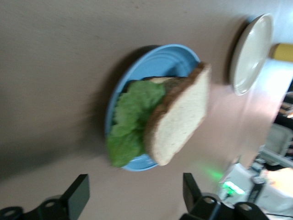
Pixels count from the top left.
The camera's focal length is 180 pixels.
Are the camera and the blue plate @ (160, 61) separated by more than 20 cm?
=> Yes.
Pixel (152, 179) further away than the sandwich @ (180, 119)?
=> Yes.
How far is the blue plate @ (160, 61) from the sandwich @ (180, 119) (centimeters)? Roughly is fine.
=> About 9 cm.
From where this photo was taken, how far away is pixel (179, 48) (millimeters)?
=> About 245 mm.
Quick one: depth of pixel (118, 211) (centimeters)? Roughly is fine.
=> About 33 cm.
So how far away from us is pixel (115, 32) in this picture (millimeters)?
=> About 198 mm.
